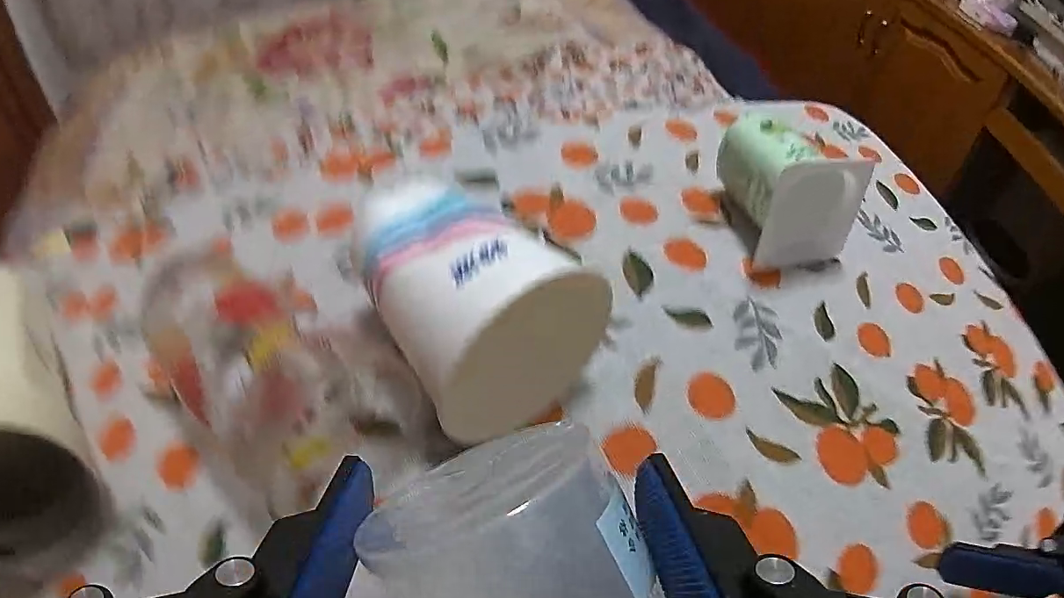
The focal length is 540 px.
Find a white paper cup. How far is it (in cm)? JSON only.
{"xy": [495, 320], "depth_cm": 14.9}
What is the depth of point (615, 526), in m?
0.094
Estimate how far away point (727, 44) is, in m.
0.944
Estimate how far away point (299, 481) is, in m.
0.186
